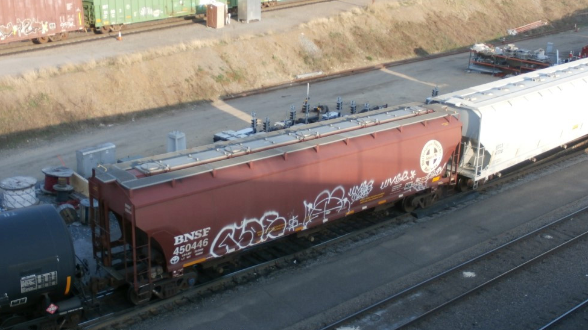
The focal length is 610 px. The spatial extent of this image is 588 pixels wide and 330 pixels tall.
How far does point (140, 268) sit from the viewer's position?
13.9 meters

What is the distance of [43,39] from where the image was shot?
33.7 metres

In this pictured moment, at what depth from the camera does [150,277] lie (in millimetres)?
13675

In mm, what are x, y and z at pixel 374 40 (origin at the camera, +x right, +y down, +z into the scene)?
(5576, -8656, 42125)

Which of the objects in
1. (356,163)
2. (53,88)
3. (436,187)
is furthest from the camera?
(53,88)

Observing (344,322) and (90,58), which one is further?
(90,58)

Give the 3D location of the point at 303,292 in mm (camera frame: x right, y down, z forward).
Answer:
(230, 3233, 15345)

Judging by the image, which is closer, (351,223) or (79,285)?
(79,285)

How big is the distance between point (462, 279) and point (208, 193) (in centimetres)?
723

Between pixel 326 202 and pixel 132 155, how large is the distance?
10.7 meters

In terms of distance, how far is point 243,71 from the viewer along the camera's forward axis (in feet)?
114

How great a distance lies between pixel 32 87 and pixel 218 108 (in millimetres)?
8602

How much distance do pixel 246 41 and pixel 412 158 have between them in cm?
2087

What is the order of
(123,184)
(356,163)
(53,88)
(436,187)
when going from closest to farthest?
(123,184), (356,163), (436,187), (53,88)

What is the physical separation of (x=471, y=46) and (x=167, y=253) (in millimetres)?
38447

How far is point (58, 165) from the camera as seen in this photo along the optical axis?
23.1 meters

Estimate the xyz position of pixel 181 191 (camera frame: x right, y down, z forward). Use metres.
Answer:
(-2.48, 0.58, 13.44)

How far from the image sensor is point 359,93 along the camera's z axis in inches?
1320

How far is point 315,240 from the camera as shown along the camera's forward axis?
17784 mm

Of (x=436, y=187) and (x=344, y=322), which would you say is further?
(x=436, y=187)

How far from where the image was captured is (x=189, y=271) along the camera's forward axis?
48.5 ft

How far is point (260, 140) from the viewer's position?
53.5 feet

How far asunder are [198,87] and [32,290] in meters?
21.0
